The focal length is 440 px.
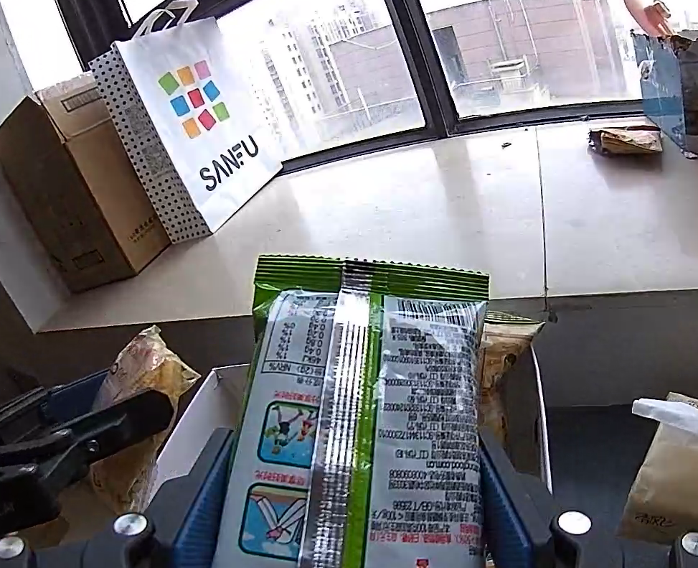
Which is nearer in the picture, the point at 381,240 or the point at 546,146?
the point at 381,240

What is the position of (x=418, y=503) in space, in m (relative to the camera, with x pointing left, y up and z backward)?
(-0.016, -0.048, -0.089)

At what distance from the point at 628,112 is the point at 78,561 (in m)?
0.885

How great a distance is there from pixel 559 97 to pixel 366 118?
400mm

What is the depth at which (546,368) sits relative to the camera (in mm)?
348

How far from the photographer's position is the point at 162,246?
0.793 metres

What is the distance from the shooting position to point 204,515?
8.1cm

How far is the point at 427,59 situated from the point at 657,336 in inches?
25.80

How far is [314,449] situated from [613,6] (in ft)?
2.864

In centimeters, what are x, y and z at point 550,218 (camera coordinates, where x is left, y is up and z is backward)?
(-20.4, 6.9, -41.2)

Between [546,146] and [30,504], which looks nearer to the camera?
[30,504]

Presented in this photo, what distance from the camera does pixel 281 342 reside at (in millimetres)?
119

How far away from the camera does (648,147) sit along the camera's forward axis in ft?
1.461

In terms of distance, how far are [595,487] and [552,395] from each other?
98 millimetres

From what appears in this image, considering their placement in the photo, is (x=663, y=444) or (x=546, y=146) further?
(x=546, y=146)

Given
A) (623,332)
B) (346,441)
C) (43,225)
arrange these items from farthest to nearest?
(43,225) → (623,332) → (346,441)

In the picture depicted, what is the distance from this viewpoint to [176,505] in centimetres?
7.9

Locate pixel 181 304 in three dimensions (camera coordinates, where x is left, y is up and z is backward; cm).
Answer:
(21.8, -2.4, -54.6)

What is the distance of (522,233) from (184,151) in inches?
23.39

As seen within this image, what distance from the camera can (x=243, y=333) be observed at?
0.466 m

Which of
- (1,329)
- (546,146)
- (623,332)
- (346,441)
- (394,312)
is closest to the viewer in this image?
(346,441)

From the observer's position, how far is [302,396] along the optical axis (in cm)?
10.7

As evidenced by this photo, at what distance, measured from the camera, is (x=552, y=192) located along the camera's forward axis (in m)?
0.462
